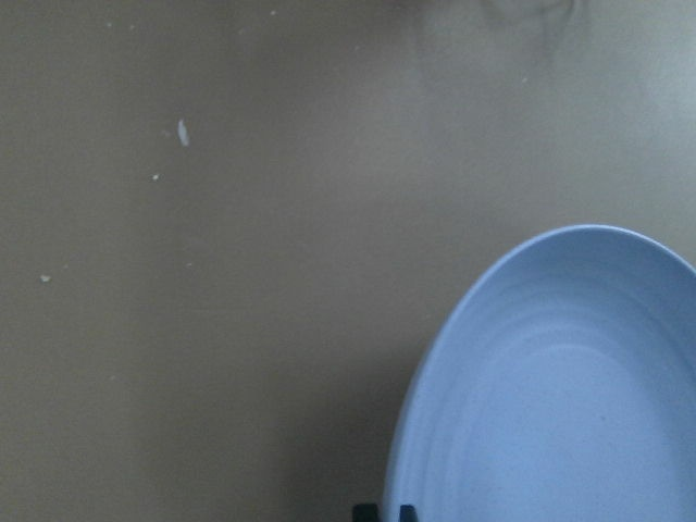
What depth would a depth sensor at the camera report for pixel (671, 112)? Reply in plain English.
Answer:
That's 32.3 cm.
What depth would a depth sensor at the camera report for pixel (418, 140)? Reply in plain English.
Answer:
That's 24.6 cm.
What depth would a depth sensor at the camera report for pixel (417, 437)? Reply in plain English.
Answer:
That's 18.4 cm.
